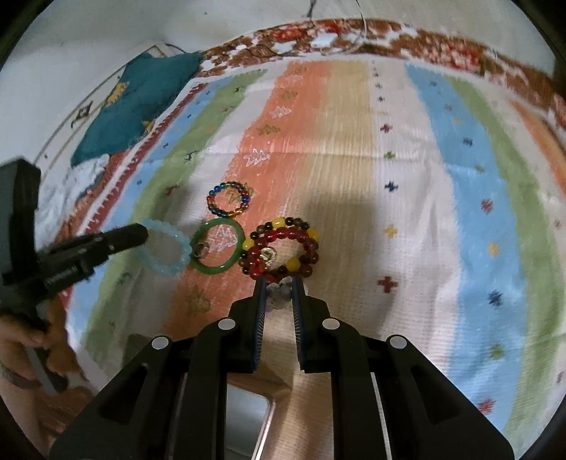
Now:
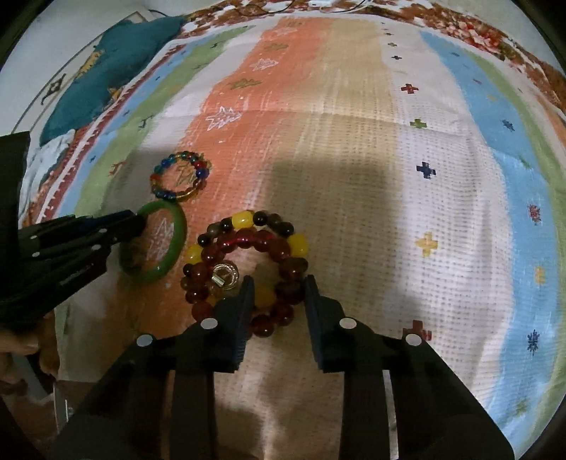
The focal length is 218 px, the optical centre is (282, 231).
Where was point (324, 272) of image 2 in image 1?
[328, 249]
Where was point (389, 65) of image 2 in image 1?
[374, 108]
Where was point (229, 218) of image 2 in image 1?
[270, 222]
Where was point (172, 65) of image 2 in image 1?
[201, 105]
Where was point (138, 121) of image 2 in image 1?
[183, 154]
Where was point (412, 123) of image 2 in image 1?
[385, 155]
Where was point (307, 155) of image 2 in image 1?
[316, 182]
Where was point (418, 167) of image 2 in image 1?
[386, 185]
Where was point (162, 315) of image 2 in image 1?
[224, 285]
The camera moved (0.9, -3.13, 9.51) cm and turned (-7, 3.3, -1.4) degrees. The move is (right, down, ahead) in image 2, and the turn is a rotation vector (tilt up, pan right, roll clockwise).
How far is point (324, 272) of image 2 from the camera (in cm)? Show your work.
In image 1: (328, 249)
Lens distortion: small
With the camera's turn undone = (328, 249) rotated by (7, -3.3, 1.4) degrees = (315, 223)
Parallax in y = 223 - 272 = -49 px
Pixels from centre = 223 - 231 = -8 px
Depth = (focal length · move down - pixels from centre · move ahead) / parallax = (218 · (-3.13) - (-8) · 9.51) / (-49) = (-682.34 - (-76.08)) / (-49) = -606.26 / (-49) = 12.4 cm
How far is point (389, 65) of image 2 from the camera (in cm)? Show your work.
In image 1: (374, 108)
Lens distortion: too large to triangulate
Depth ≈ 19.4 cm
